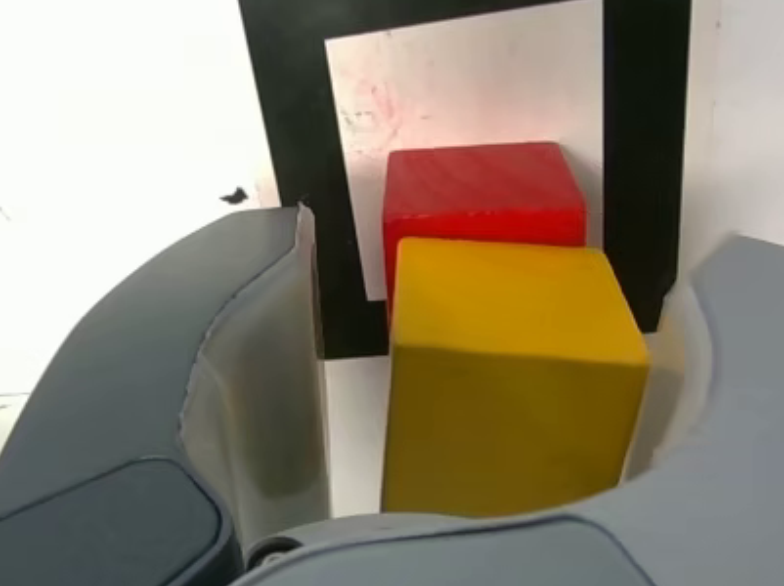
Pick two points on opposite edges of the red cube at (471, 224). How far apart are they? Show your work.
Physical size ~ 3.9 cm
Edges: (384, 231), (585, 217)
Size in the image = sqrt((585 - 384)**2 + (231 - 217)**2) = 201 px
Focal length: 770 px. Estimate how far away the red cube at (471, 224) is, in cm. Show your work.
Depth = focal length * physical size / size in the image = 770 * 3.9 / 201 = 14.9 cm
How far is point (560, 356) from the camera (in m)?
0.115
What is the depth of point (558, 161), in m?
0.169
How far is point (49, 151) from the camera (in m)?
0.197
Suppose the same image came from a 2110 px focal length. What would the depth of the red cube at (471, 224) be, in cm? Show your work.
Depth = focal length * physical size / size in the image = 2110 * 3.9 / 201 = 40.9 cm
